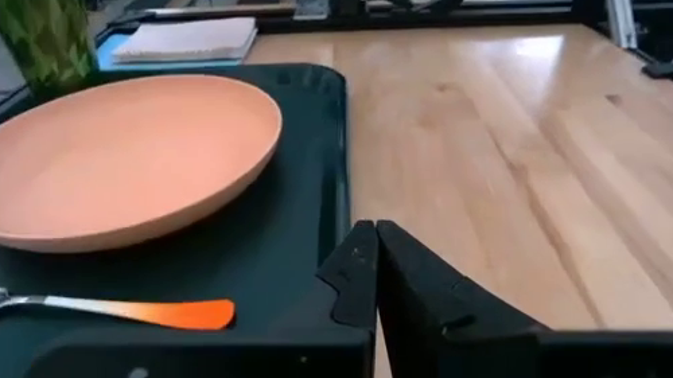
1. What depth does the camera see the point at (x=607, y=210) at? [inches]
12.0 inches or so.
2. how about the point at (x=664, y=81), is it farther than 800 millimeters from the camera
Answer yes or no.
no
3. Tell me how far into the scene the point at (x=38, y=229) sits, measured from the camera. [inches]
About 11.7 inches from the camera.
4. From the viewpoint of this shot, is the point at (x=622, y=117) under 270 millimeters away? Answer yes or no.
no
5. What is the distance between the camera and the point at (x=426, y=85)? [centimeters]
Close to 49.0 centimeters.
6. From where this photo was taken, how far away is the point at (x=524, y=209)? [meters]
Its depth is about 0.311 meters.
